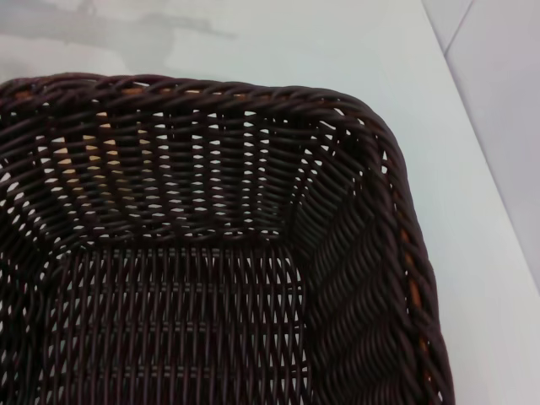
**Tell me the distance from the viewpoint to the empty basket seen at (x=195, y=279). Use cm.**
32.1 cm

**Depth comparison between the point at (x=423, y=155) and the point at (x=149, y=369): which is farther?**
the point at (x=423, y=155)

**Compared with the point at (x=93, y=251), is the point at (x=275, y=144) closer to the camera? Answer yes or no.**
yes

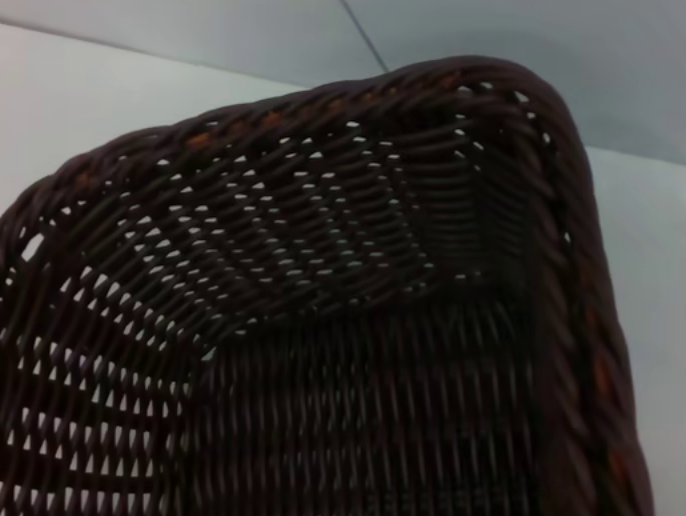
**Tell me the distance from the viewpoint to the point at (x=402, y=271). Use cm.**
32.0 cm

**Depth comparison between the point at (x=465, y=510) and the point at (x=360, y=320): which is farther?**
the point at (x=360, y=320)

